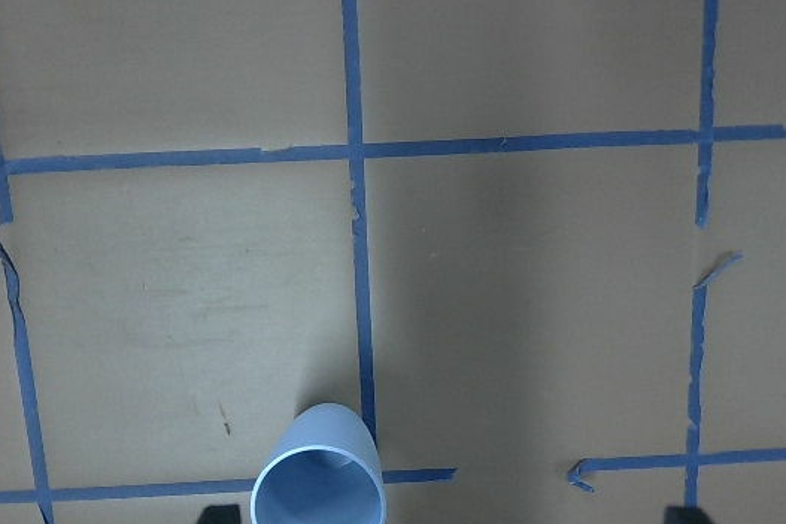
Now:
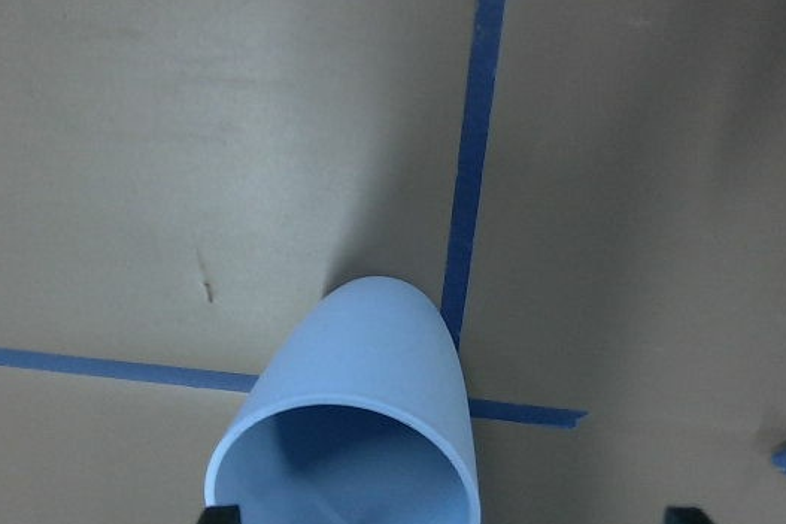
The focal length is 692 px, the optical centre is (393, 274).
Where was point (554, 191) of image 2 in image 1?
[410, 341]
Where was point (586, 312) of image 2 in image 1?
[443, 405]
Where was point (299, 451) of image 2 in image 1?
[292, 503]
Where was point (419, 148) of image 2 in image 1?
[337, 329]
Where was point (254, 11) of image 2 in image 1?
[244, 273]
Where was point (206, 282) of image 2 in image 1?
[226, 423]
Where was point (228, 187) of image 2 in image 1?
[236, 365]
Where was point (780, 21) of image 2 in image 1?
[498, 246]
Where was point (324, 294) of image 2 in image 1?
[296, 416]
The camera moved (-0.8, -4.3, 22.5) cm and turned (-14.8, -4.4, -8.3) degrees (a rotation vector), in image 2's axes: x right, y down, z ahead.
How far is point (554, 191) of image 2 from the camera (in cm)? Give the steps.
Match in image 1: (410, 341)
Lens distortion: small
Corrected for the turn = (410, 341) rotated by (14.8, 4.4, 8.3) degrees = (467, 167)
Parallax in x = 467 - 554 = -87 px
Pixels from centre = 467 - 393 = 74 px
Depth = (focal length × move right - pixels from centre × move ahead) / parallax = (692 × (-0.8) - 74 × 22.5) / (-87) = (-553.6 - 1665) / (-87) = -2218.6 / (-87) = 25.5 cm
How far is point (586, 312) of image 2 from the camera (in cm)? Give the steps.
Match in image 1: (443, 405)
Lens distortion: small
Corrected for the turn = (443, 405) rotated by (14.8, 4.4, 8.3) degrees = (489, 235)
Parallax in x = 489 - 586 = -97 px
Pixels from centre = 489 - 393 = 96 px
Depth = (focal length × move right - pixels from centre × move ahead) / parallax = (692 × (-0.8) - 96 × 22.5) / (-97) = (-553.6 - 2160) / (-97) = -2713.6 / (-97) = 28.0 cm
